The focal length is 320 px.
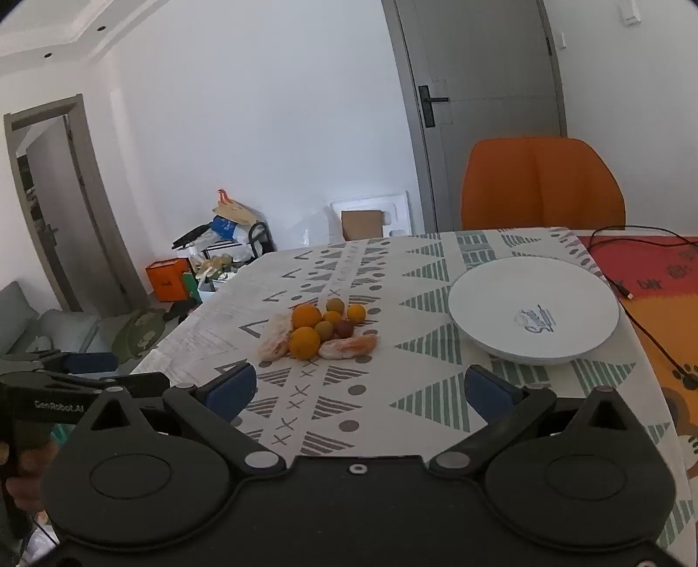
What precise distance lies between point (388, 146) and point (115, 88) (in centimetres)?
234.6

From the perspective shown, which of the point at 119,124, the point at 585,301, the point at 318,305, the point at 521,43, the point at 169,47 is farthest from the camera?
the point at 119,124

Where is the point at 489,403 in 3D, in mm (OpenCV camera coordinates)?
(46, 40, 103)

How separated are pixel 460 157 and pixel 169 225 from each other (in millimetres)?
2189

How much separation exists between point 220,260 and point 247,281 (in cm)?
161.6

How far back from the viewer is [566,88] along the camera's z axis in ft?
3.905

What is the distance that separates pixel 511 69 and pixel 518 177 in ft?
3.530

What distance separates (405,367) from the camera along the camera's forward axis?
0.335 m

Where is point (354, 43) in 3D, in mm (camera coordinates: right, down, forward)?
(-29, -1329, 1405)

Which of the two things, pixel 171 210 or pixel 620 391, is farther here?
pixel 171 210

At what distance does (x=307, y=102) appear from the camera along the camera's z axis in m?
1.634

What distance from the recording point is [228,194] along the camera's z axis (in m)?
2.031

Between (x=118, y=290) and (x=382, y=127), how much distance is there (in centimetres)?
266.0

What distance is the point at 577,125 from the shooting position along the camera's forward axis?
1206mm

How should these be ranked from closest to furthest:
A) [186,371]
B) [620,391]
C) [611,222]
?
[620,391] → [186,371] → [611,222]

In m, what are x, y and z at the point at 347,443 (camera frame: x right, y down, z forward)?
(-0.010, 0.137, 0.265)

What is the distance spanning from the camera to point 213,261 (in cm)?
207.5

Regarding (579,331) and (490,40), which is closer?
(579,331)

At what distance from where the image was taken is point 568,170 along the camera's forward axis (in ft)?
2.341

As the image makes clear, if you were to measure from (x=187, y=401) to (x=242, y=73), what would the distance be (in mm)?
2141

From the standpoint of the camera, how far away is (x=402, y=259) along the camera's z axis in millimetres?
559

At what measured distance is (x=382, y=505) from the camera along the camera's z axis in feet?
0.147

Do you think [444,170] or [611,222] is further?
[444,170]
